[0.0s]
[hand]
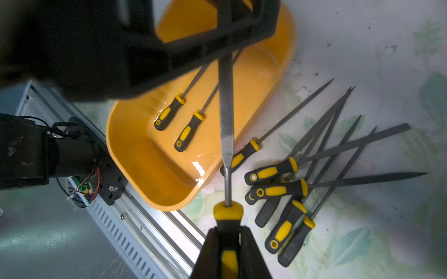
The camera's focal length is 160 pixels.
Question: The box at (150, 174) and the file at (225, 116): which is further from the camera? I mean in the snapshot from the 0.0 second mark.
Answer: The box is deeper.

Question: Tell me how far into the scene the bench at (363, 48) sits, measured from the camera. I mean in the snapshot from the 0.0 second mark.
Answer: The bench at (363, 48) sits about 18.2 centimeters away.

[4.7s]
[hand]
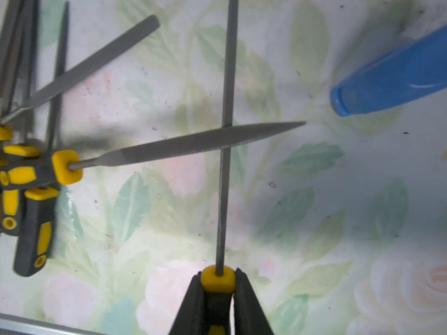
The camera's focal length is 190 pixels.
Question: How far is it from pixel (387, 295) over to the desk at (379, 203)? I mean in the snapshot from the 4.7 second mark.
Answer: Best guess: 7.7 centimeters.

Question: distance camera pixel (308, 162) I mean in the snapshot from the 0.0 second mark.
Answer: Depth: 19.3 centimeters.

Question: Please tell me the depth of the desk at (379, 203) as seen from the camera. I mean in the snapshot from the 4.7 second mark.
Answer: 14.8 centimeters, roughly.

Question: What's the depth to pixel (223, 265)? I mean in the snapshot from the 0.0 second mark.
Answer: I'd say 7.7 centimeters.

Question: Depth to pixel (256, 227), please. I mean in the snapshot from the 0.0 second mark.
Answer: Roughly 20.8 centimeters.

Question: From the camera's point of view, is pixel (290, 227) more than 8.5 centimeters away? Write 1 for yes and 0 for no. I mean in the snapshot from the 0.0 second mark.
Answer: 1

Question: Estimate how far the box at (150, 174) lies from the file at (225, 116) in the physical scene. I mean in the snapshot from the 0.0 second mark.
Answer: It comes to 18.2 centimeters.

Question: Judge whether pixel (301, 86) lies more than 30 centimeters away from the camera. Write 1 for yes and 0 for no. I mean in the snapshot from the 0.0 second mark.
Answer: 0

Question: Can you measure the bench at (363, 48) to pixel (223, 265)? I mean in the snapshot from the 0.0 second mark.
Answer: Roughly 25.0 centimeters.

